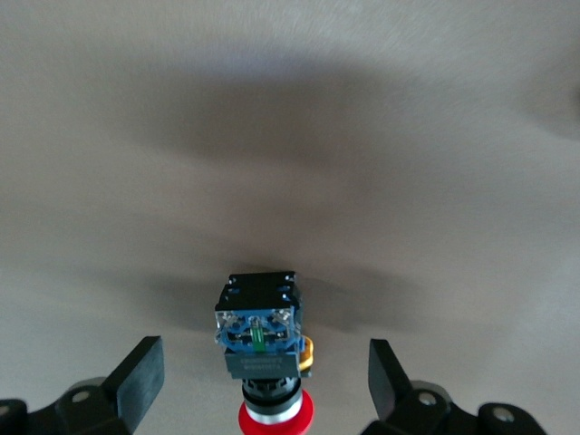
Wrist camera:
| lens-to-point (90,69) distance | 0.13 metres |
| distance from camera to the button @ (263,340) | 0.15 metres |
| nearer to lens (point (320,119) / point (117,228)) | point (320,119) |
